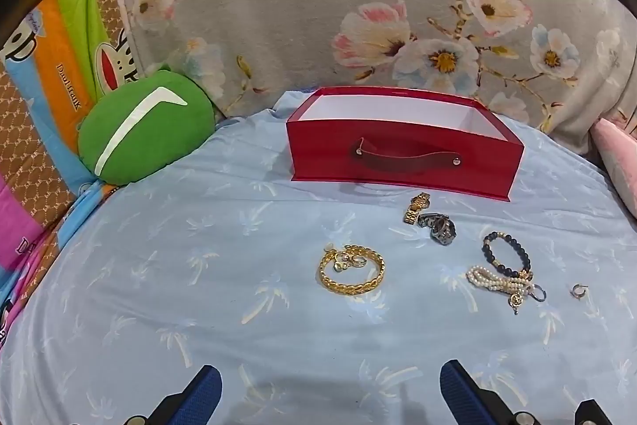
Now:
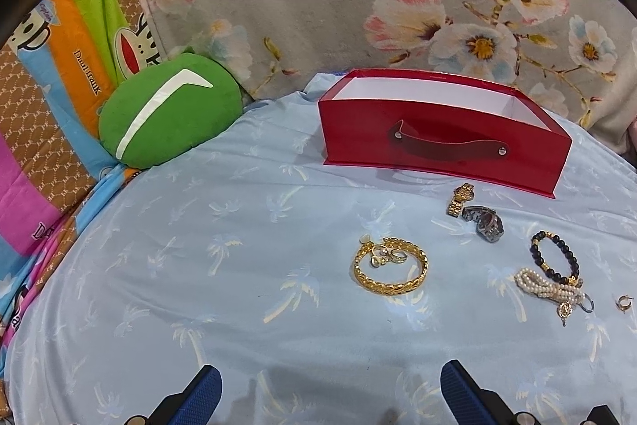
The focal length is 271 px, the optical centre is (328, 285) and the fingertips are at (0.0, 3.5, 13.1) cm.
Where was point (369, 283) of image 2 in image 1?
[333, 285]
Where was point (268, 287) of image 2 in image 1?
[243, 293]
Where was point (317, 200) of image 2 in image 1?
[285, 213]
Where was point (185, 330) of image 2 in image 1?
[172, 333]
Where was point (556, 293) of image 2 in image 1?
[506, 286]
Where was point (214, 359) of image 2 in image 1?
[199, 358]
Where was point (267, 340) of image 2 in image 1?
[245, 339]
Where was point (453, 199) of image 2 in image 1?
[410, 208]
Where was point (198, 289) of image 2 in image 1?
[179, 298]
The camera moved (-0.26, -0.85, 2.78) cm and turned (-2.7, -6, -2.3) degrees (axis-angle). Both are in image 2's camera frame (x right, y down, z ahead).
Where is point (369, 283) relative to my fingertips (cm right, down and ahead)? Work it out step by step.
Match in image 1: (333, 285)
Lens distortion: small
Without the rotation = (333, 285) rotated by (2.7, 6, 2.3) degrees = (362, 273)
Parallax in y = 273 - 283 = -10 px
Pixels from centre = 273 - 285 = -12 px
Depth = (focal length × move down - pixels from centre × move ahead) / parallax = (271 × (-0.85) - (-12) × 2.78) / (-10) = (-230.35 - (-33.36)) / (-10) = -196.99 / (-10) = 19.7 cm
Right of the camera = (x - centre x) × depth / focal length = (369 - 328) × 19.7 / 271 = 3.0 cm
Down from the camera = (y - centre y) × depth / focal length = (283 - 285) × 19.7 / 271 = -0.1 cm
Offset = (right, down, depth) - fingertips = (3.0, -0.1, 19.7) - (0.0, 3.5, 13.1) = (3.0, -3.6, 6.6) cm
Between the fingers? no
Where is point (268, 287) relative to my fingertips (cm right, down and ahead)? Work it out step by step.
Match in image 1: (243, 293)
Lens distortion: small
Without the rotation = (243, 293) rotated by (2.7, 6, 2.3) degrees = (273, 277)
Parallax in y = 277 - 287 = -10 px
Pixels from centre = 277 - 285 = -8 px
Depth = (focal length × move down - pixels from centre × move ahead) / parallax = (271 × (-0.85) - (-8) × 2.78) / (-10) = (-230.35 - (-22.24)) / (-10) = -208.11 / (-10) = 20.8 cm
Right of the camera = (x - centre x) × depth / focal length = (268 - 328) × 20.8 / 271 = -4.6 cm
Down from the camera = (y - centre y) × depth / focal length = (287 - 285) × 20.8 / 271 = 0.2 cm
Offset = (right, down, depth) - fingertips = (-4.6, 0.2, 20.8) - (0.0, 3.5, 13.1) = (-4.6, -3.3, 7.7) cm
Between the fingers? no
